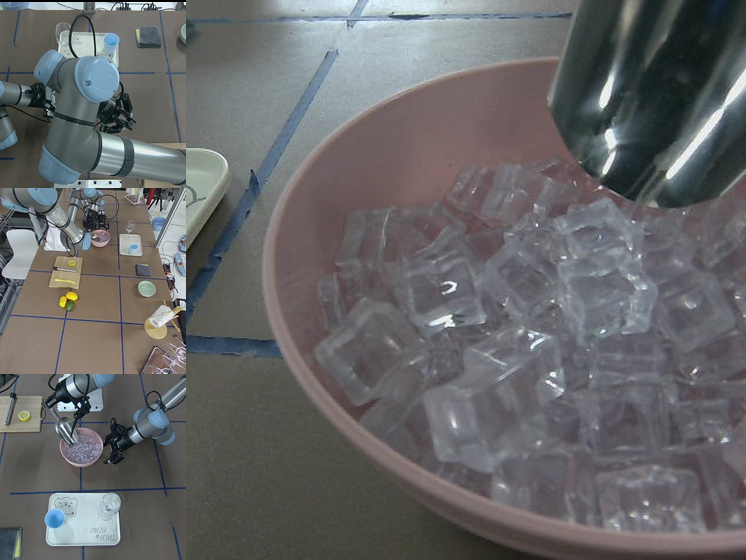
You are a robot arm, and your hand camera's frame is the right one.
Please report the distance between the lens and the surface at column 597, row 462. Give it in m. 0.147 m
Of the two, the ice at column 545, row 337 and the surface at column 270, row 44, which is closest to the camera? The ice at column 545, row 337
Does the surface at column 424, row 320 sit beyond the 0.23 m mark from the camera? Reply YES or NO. NO
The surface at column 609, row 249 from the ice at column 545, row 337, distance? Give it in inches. 1.7 in
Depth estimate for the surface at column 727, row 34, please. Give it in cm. 11.6 cm
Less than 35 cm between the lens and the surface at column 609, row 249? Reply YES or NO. YES
